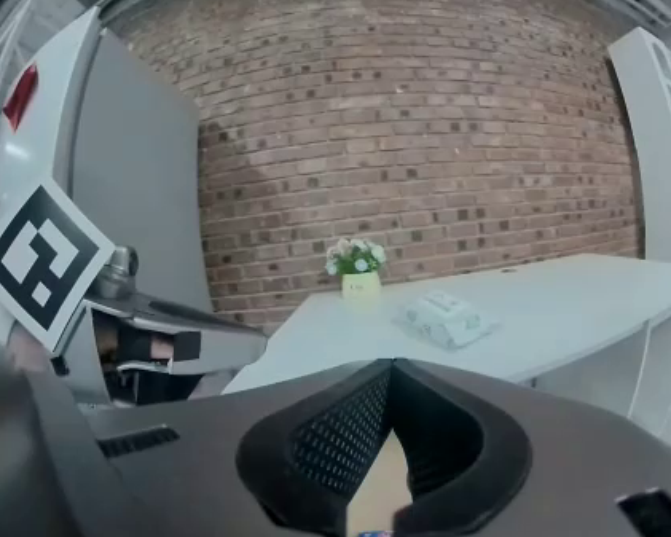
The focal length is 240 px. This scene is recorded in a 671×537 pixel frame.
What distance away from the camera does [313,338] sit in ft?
1.69

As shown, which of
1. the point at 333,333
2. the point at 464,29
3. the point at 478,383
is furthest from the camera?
the point at 464,29

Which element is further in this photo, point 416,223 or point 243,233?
point 243,233

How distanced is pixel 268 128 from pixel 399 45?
0.61 meters

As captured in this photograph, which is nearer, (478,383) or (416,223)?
(478,383)

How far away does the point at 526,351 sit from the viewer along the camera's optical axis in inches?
11.15

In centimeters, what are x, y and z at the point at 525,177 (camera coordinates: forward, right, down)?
(72.0, 74.4, -35.8)

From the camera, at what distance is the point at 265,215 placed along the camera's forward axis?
2.878 ft

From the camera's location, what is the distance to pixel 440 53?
26.71 inches

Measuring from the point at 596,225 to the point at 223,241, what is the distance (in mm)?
1639

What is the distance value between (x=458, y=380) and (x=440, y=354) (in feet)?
1.02

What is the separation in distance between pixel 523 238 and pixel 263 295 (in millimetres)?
1042

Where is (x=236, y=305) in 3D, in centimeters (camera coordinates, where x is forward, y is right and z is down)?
(94.9, -38.1, 14.3)

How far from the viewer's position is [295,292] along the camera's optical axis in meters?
0.91

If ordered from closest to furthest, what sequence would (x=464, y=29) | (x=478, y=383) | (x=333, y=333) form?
(x=478, y=383), (x=333, y=333), (x=464, y=29)

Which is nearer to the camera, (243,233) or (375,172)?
(375,172)

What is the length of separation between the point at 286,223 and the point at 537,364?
0.82 metres

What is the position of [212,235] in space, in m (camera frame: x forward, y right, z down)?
(0.915, -0.471, -0.117)

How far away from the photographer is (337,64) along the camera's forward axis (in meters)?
0.75

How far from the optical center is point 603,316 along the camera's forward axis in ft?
0.89

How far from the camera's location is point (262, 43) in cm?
76.6

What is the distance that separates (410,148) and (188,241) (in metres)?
0.82

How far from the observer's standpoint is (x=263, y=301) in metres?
0.93
